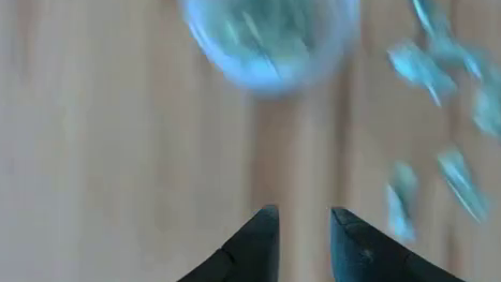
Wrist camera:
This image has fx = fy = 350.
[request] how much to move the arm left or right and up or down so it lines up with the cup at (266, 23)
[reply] left 1.7 centimetres / up 6.5 centimetres
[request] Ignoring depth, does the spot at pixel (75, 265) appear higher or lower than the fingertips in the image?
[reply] lower
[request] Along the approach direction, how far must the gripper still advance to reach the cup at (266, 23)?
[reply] ~14.5 centimetres
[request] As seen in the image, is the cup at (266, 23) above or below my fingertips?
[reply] above
